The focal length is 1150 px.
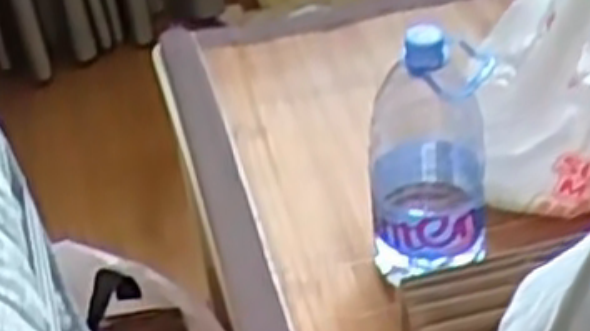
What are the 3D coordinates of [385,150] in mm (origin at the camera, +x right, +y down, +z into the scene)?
(82, -14, 1037)

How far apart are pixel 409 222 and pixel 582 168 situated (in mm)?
180

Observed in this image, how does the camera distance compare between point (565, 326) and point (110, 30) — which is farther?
point (110, 30)

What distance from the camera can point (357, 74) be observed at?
4.521 ft

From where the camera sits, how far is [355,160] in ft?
4.096

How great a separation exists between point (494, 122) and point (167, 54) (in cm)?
46.9

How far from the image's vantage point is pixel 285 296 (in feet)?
3.335

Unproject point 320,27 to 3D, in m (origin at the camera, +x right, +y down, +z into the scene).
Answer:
(0.034, -0.181, 1.497)

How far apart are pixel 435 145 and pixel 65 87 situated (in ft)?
4.085

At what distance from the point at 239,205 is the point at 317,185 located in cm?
15.8

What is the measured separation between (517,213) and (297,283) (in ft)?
0.774

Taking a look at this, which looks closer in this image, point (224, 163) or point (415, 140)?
point (415, 140)

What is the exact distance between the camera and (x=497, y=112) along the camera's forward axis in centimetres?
108.9

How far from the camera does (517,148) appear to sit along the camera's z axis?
3.556 feet

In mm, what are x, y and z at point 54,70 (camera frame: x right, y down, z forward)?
(-457, -180, 2178)

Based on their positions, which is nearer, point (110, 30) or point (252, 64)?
point (252, 64)

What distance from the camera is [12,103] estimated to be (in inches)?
83.32

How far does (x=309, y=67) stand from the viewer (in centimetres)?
138.8

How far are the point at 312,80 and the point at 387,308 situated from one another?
0.397 meters

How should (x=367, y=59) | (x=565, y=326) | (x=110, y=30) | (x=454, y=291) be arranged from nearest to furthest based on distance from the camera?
(x=565, y=326), (x=454, y=291), (x=367, y=59), (x=110, y=30)

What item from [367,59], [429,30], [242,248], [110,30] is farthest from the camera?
[110,30]

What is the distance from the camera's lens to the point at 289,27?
153.6 centimetres

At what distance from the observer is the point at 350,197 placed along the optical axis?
1.180 metres
